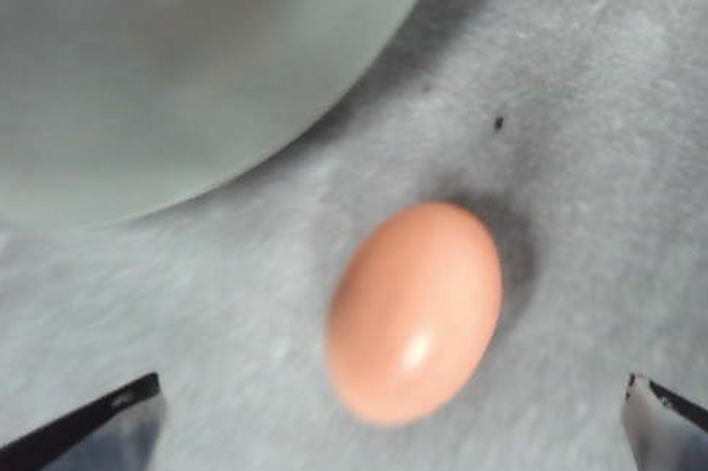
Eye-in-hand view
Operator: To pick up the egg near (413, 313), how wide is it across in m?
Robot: 0.042
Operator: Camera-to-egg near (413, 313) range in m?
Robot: 0.163
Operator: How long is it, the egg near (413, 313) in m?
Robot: 0.061
